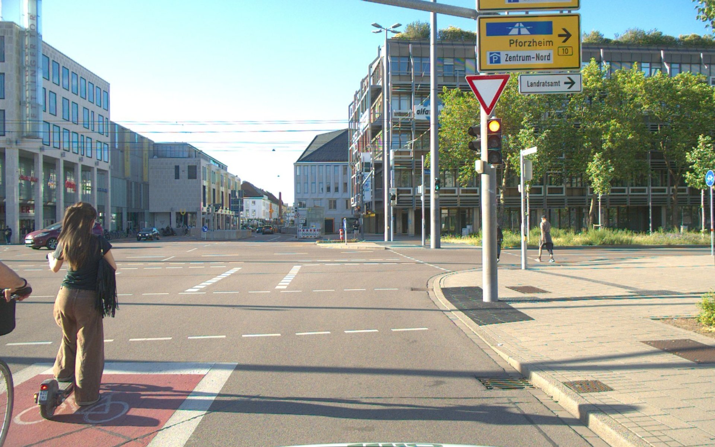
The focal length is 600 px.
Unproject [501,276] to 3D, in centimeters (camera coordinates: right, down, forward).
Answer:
(360, 141, 1568)

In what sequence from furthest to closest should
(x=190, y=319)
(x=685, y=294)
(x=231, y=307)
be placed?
1. (x=685, y=294)
2. (x=231, y=307)
3. (x=190, y=319)

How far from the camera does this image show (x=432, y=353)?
6.98 m

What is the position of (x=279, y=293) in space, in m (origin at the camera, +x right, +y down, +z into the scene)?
(-1.74, 1.45, 12.41)

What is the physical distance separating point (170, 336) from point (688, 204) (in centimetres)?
7608

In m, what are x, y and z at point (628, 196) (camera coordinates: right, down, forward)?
(30.44, -2.57, 69.05)

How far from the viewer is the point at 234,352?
6.83m

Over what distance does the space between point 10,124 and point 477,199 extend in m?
49.2

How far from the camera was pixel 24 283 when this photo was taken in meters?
3.14

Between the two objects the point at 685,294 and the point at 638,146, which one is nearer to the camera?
the point at 685,294

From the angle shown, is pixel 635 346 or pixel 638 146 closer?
pixel 635 346

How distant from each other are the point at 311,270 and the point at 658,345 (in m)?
12.5

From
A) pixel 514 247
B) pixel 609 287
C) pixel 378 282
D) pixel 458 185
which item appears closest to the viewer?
pixel 609 287

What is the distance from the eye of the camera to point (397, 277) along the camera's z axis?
1586 cm

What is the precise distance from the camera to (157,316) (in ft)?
30.8

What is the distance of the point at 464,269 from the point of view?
1906cm

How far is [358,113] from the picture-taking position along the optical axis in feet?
261

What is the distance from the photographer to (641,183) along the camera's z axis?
70370 millimetres

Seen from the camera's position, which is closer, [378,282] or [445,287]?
[445,287]

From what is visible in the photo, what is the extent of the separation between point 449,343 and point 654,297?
216 inches

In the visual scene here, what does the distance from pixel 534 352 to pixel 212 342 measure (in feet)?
12.8

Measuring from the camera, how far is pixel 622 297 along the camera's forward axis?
1105 cm

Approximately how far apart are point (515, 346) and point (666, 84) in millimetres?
61829
